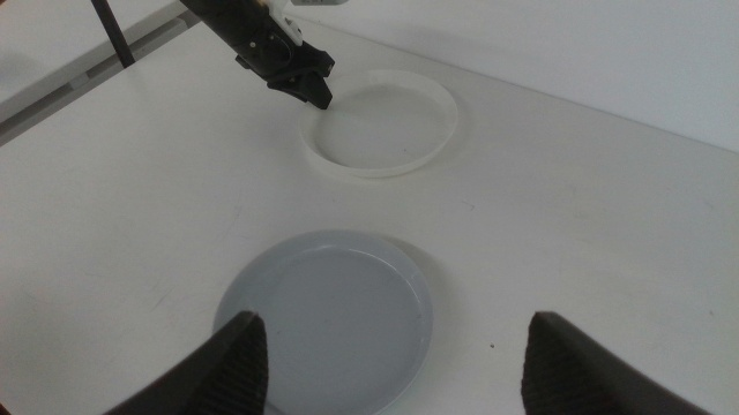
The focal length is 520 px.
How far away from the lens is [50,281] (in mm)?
519

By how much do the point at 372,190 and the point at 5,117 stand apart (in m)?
0.55

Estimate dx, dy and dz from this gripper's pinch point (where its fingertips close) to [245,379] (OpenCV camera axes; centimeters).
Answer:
(-3.0, 0.1, -1.9)

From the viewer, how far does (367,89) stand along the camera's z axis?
65.1 centimetres

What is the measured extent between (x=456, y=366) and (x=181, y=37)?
2.046 ft

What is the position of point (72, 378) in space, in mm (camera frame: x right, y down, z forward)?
(-255, 148, 449)

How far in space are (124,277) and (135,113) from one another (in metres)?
0.26

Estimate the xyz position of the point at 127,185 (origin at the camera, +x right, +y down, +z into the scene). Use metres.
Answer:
(-0.276, -0.024, 0.597)

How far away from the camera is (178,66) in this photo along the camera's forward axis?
0.73 meters

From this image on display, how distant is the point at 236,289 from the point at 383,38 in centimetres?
44.1

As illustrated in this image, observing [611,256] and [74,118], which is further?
[74,118]

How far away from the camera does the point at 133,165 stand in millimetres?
617

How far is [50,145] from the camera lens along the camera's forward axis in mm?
653

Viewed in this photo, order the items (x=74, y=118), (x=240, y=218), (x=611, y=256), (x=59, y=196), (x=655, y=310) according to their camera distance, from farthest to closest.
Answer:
(x=74, y=118) → (x=59, y=196) → (x=240, y=218) → (x=611, y=256) → (x=655, y=310)

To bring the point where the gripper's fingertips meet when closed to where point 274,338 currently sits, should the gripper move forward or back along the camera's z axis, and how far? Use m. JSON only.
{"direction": "forward", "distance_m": 0.331}

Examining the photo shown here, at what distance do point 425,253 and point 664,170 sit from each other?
263 millimetres

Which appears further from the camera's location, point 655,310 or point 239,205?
point 239,205

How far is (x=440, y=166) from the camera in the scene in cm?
56.2

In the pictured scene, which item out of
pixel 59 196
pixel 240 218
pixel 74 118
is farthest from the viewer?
pixel 74 118

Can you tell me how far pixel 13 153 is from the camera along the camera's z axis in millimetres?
650

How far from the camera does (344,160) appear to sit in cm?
58.1

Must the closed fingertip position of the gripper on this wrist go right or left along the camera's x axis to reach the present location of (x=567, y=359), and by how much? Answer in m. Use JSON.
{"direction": "right", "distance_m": 0.029}

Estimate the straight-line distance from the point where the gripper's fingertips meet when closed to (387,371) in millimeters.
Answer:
318

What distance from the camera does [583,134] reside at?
573mm

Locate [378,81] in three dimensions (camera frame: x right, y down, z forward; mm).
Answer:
(10, -157, 653)

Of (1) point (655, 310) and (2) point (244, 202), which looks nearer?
(1) point (655, 310)

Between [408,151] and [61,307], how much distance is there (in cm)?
37.8
